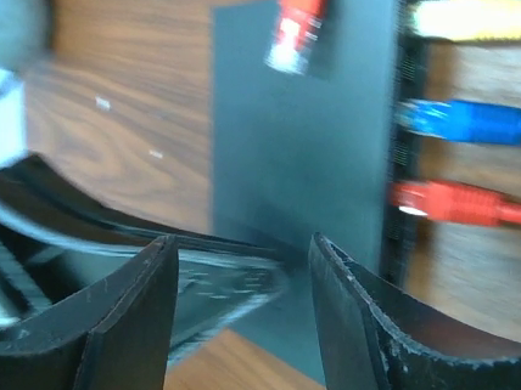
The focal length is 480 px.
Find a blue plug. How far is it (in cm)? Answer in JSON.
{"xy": [453, 119], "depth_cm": 15.2}
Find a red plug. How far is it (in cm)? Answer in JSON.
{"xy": [444, 201], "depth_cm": 15.8}
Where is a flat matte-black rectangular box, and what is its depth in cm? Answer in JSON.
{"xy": [298, 133], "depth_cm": 19.2}
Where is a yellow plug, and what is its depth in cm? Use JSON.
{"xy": [463, 17], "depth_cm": 14.7}
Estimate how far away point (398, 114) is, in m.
0.162
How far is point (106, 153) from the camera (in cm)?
39.1
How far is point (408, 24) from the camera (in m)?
0.156
